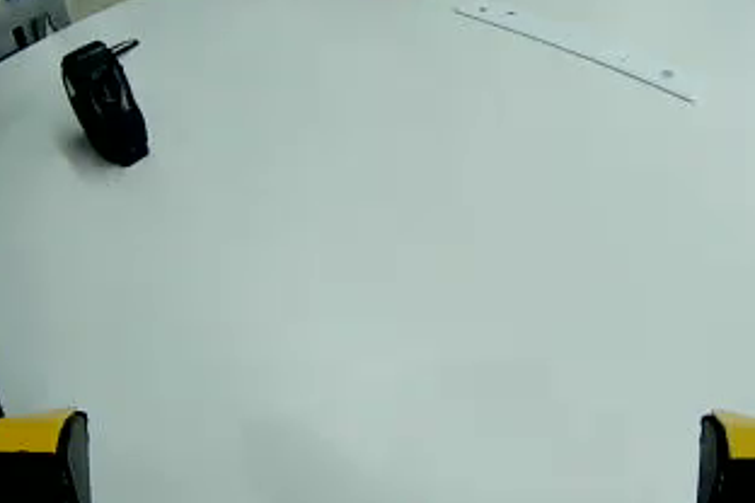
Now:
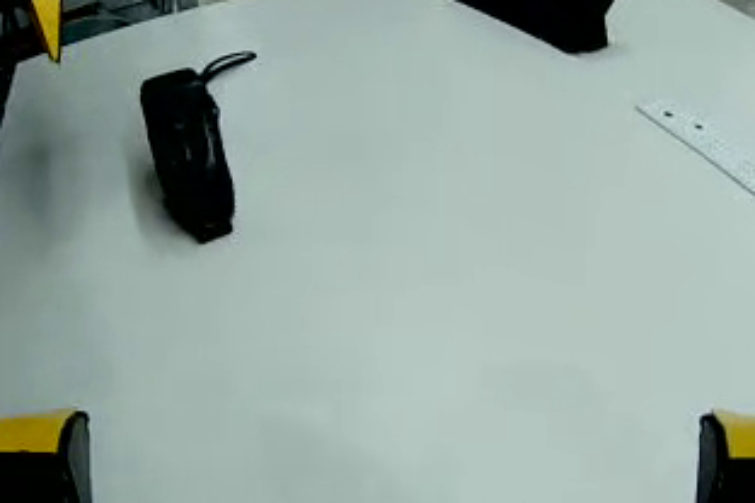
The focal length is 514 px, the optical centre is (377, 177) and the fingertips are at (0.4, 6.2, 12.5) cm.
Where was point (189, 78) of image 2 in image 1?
[98, 46]
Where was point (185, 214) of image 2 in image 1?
[109, 145]
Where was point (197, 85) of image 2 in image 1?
[105, 50]
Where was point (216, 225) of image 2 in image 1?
[136, 149]
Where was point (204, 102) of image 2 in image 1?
[112, 60]
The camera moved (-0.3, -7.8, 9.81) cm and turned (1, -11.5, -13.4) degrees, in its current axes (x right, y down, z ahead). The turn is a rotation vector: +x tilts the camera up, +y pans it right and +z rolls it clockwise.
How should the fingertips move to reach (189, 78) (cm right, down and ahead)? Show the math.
Same point in image 1: (98, 46)
Lens distortion: too large to triangulate
Depth ≈ 30.3 cm
Right of the camera ≈ -11.8 cm
Down from the camera ≈ -6.2 cm
Offset = (right, down, depth) − fingertips = (-11.8, -6.2, 30.3) − (0.4, 6.2, 12.5) = (-12.2, -12.4, 17.8) cm
Between the fingers? no
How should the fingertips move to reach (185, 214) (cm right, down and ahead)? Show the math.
Same point in image 1: (109, 145)
Lens distortion: too large to triangulate
Depth ≈ 30.2 cm
Right of the camera ≈ -11.9 cm
Down from the camera ≈ 2.3 cm
Offset = (right, down, depth) − fingertips = (-11.9, 2.3, 30.2) − (0.4, 6.2, 12.5) = (-12.3, -3.9, 17.7) cm
Between the fingers? no
